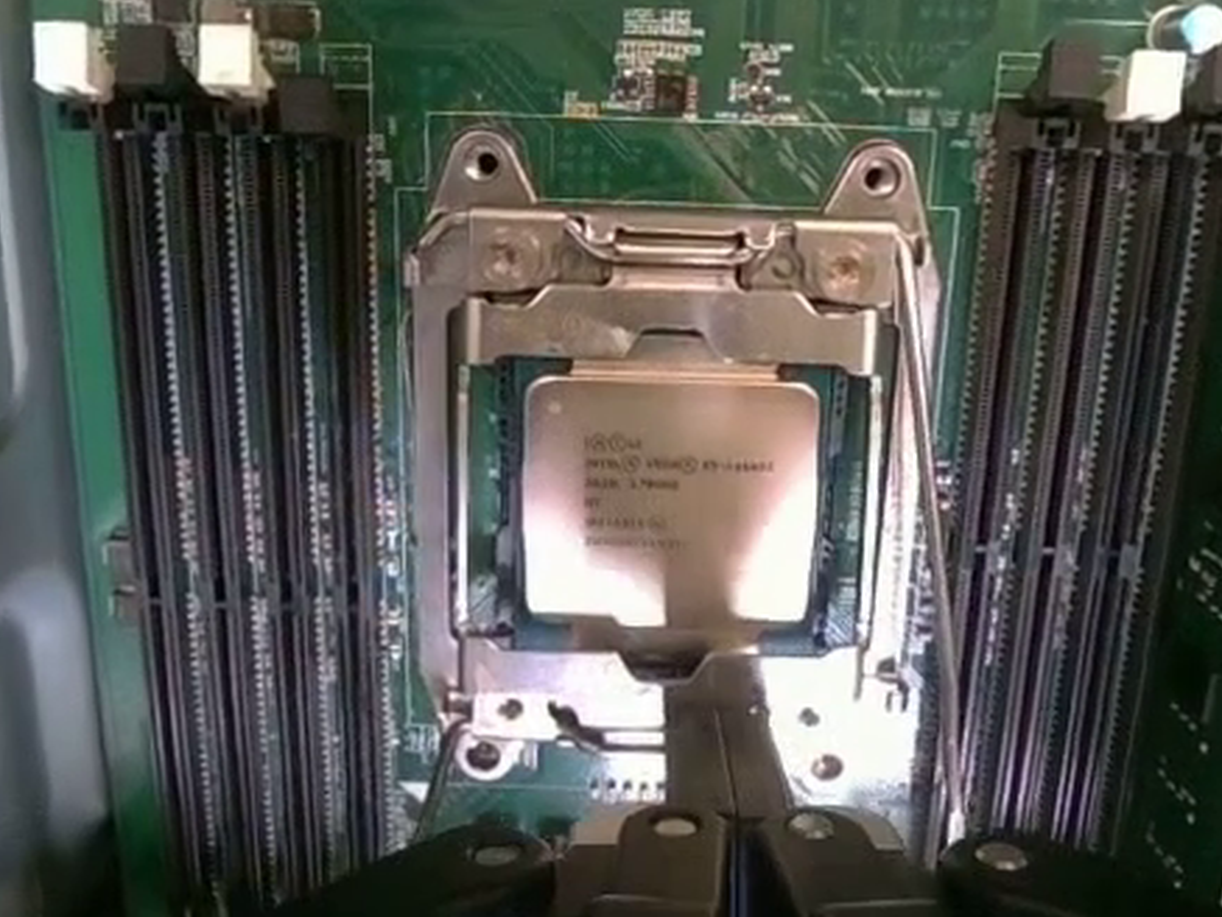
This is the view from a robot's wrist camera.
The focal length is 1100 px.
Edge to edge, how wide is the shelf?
This image doesn't seem to have a shelf in it.

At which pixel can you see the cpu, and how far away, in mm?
(669,504), 160 millimeters

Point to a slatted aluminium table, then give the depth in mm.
I can't tell, because I don't see any slatted aluminium table.

